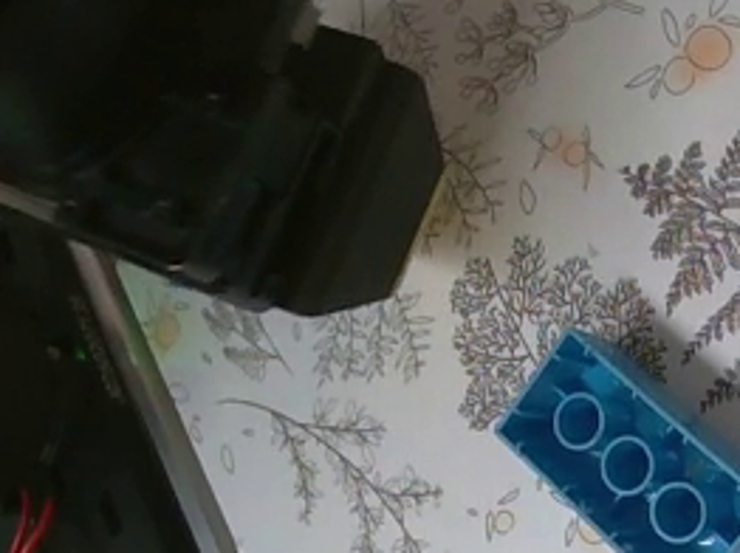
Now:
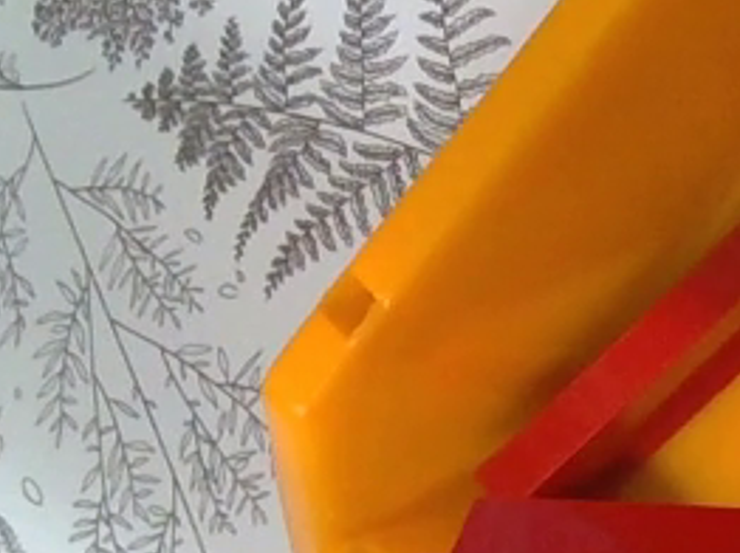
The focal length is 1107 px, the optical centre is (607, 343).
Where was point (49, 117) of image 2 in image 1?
out of view
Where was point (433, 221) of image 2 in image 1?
out of view
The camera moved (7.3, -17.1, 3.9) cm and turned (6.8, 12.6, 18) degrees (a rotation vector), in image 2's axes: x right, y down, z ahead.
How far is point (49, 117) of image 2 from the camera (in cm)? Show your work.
Same point in image 1: out of view, so can't triangulate
Estimated depth ≈ 27.1 cm
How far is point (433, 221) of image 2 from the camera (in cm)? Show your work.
Same point in image 1: out of view, so can't triangulate
Estimated depth ≈ 14.7 cm
